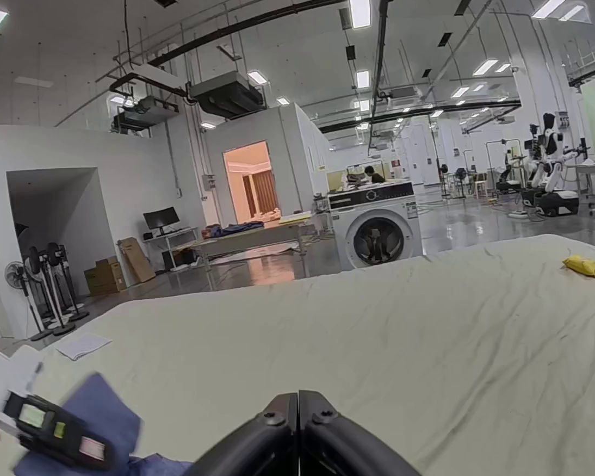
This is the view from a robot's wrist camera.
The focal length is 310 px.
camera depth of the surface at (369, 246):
217.8 centimetres.
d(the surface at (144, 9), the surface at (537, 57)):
825.1 centimetres.
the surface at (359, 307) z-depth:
76.8 centimetres.
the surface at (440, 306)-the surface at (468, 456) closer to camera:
The surface at (468, 456).
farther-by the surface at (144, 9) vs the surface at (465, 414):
426.0 centimetres.
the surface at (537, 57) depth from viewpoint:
471.3 centimetres.
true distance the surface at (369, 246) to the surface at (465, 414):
188.5 centimetres.
